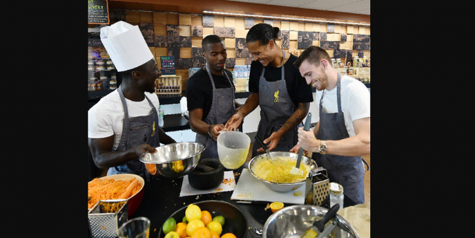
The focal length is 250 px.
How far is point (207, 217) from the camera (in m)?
1.172
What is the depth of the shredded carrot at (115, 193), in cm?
137.2
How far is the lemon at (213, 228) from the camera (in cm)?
112.8
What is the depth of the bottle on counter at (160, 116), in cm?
381.1
